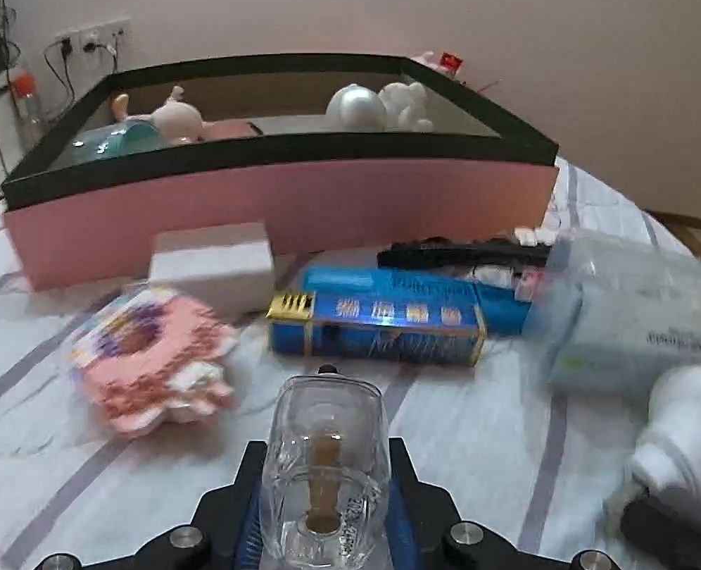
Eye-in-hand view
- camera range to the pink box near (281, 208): 19 centimetres
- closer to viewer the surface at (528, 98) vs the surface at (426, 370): the surface at (426, 370)
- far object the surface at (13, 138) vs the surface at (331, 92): the surface at (13, 138)
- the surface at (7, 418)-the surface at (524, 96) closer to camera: the surface at (7, 418)
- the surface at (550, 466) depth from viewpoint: 12 centimetres
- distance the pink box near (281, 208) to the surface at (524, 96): 163 centimetres
